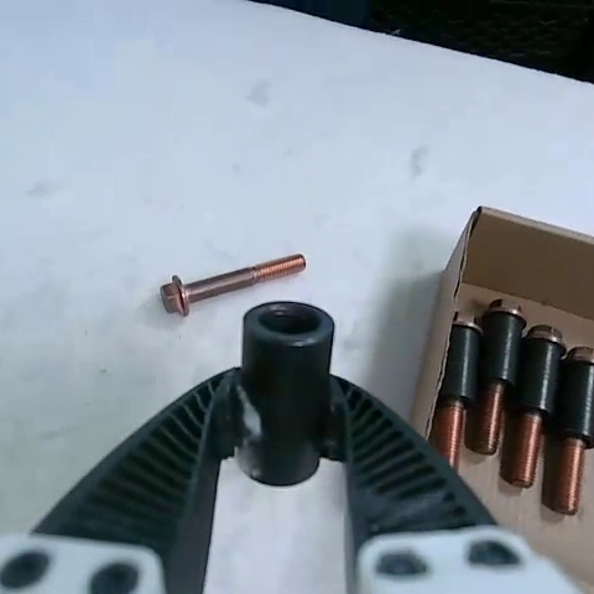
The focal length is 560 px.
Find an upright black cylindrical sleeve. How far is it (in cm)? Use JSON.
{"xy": [288, 340], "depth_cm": 11.6}
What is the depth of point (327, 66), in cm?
38.1
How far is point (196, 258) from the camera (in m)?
0.290
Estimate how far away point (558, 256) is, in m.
0.258
